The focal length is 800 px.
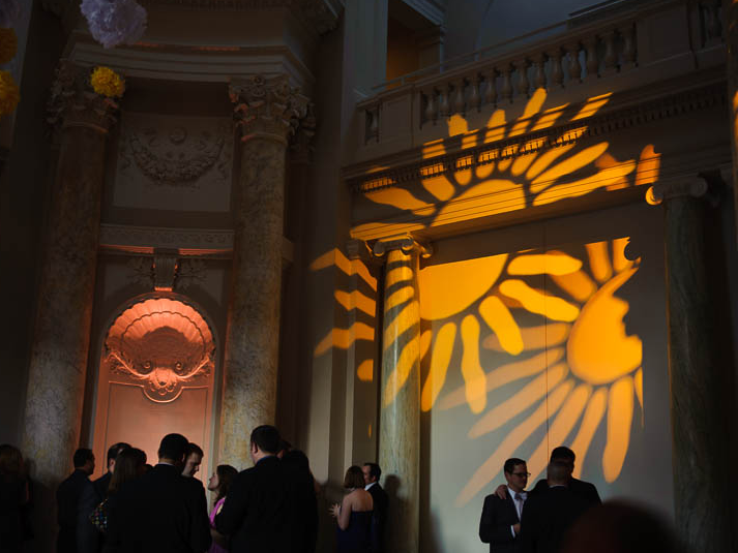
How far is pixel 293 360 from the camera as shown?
32.7ft

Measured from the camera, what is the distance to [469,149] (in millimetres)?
9432

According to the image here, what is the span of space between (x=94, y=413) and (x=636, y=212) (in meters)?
6.86

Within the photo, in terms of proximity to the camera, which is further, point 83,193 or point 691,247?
point 83,193

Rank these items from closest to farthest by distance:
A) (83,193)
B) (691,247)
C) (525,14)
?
(691,247) → (83,193) → (525,14)

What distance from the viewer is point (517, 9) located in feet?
42.3

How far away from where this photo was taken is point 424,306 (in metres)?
10.3

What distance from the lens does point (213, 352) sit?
10.4m

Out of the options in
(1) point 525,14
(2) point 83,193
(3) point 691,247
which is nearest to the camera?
(3) point 691,247

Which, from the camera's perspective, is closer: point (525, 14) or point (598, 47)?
point (598, 47)

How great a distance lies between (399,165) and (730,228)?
3.91m

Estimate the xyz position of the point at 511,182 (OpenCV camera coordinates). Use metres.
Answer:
(1.65, -1.09, 9.20)

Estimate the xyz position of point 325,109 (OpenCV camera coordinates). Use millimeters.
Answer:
(-580, -2236, 10639)

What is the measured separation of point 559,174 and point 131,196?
5493mm

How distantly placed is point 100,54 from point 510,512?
744cm

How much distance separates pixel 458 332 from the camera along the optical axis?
32.7 feet

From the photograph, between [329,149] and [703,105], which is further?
[329,149]

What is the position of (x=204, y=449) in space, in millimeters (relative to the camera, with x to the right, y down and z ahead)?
(-2102, 2208, 10185)

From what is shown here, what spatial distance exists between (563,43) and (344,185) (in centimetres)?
324

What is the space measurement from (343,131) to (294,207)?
1.18 metres

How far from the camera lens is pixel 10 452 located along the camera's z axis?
7.36 m

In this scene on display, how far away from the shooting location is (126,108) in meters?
10.8

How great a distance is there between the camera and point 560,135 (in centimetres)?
879
